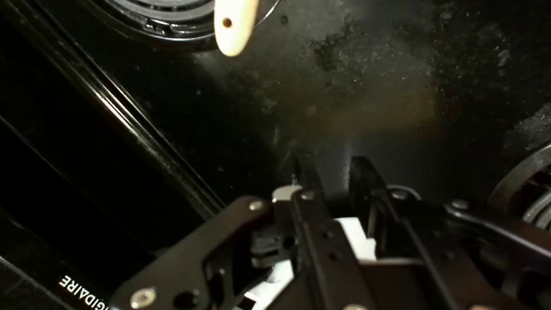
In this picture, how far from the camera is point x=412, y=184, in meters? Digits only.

0.35

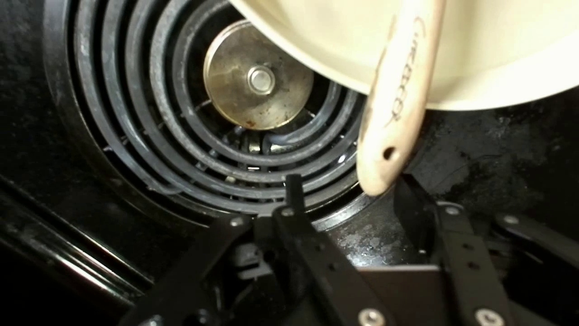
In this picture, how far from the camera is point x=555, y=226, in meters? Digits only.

0.28

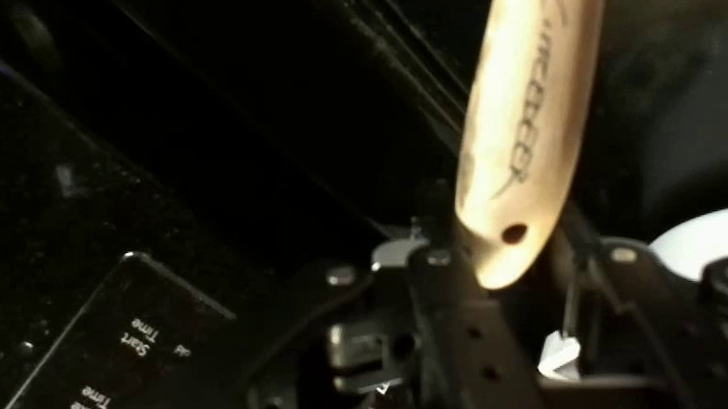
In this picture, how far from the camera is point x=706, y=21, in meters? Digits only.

0.30

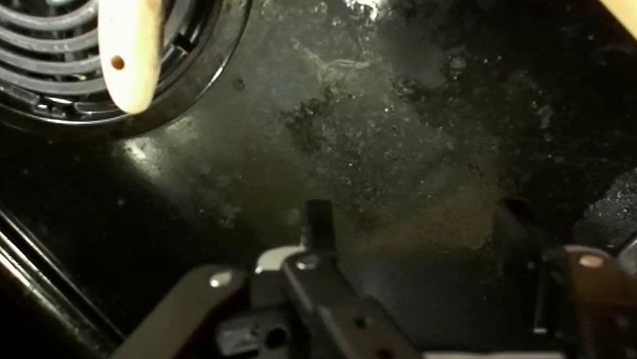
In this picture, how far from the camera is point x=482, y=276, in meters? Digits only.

0.33

